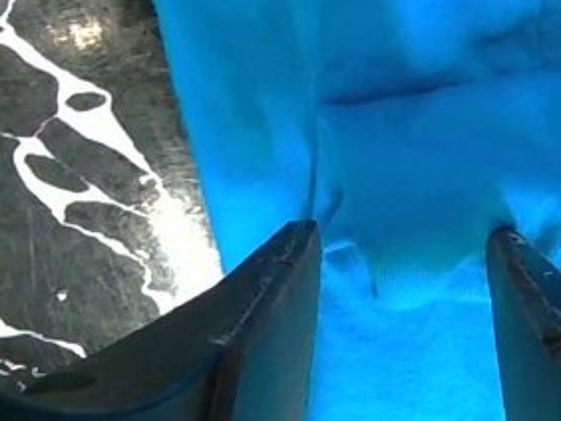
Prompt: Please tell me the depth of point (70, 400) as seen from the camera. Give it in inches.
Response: 2.8 in.

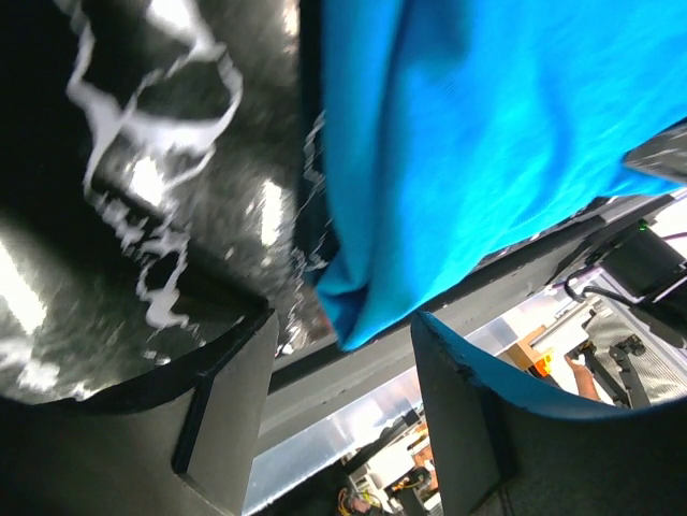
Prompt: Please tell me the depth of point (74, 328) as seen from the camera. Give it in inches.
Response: 3.9 in.

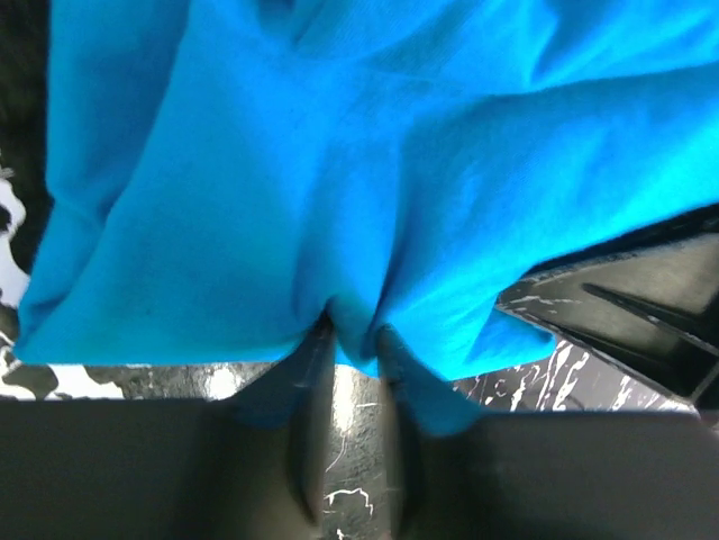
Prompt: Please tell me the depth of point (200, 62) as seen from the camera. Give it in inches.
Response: 3.7 in.

